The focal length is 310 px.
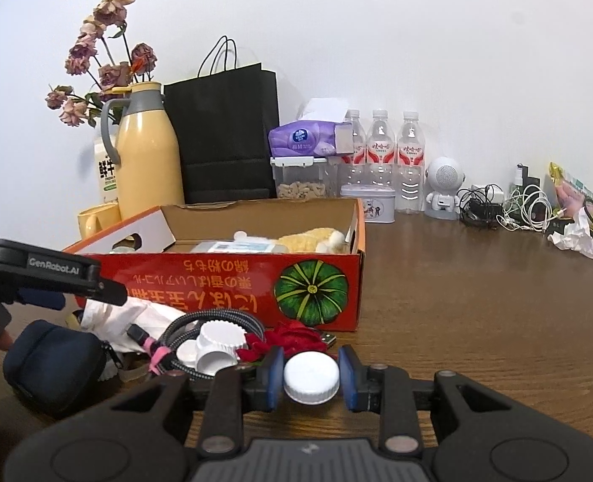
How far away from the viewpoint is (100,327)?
0.23m

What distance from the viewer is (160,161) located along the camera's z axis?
545mm

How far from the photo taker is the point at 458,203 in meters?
0.63

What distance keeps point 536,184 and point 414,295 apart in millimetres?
520

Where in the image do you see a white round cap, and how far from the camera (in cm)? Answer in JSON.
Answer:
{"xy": [311, 378], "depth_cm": 11.9}

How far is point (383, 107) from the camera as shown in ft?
2.10

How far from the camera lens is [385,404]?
70 millimetres

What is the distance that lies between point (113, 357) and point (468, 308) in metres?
0.32

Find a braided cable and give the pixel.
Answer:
[193,324]

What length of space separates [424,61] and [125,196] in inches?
27.36

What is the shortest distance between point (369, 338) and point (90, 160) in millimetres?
1008

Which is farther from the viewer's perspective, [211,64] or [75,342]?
[211,64]

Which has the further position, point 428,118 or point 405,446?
point 428,118

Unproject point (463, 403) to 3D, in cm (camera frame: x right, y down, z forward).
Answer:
(4.3, 4.1, 6.5)

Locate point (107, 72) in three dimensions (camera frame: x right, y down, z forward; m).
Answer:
(-0.402, -0.373, 0.508)

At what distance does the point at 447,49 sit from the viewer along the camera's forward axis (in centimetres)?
56.1

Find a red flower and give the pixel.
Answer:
[294, 339]

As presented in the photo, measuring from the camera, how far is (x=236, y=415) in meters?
0.07

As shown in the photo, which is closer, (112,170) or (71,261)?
(71,261)

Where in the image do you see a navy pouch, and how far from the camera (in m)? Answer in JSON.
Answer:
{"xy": [54, 362], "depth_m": 0.157}

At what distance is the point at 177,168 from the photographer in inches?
23.13
